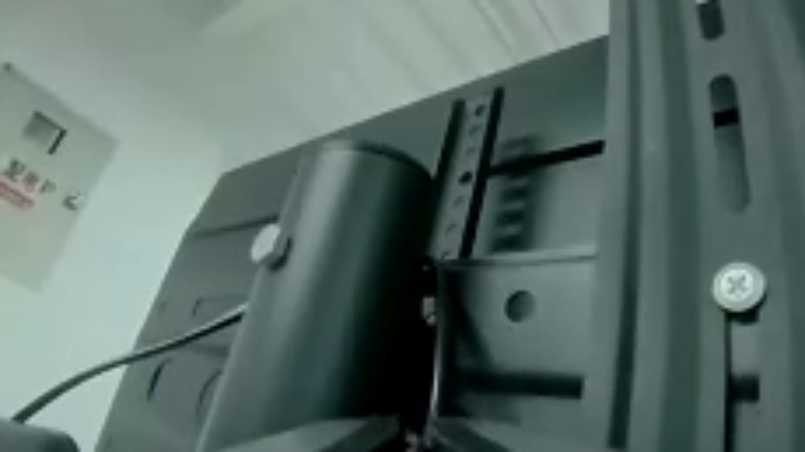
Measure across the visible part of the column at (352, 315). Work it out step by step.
True size ≈ 4.8 cm
Endpoints: (253, 287), (411, 332)
Apparent size = √((411 − 253)² + (332 − 287)²) = 164 px
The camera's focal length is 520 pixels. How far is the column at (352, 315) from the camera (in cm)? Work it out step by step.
Distance = focal length × true size / apparent size = 520 × 4.8 / 164 = 15.2 cm
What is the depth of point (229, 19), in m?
1.981
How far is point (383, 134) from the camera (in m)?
0.454
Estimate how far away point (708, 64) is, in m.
0.142
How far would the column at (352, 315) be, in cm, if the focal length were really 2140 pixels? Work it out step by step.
Distance = focal length × true size / apparent size = 2140 × 4.8 / 164 = 62.6 cm
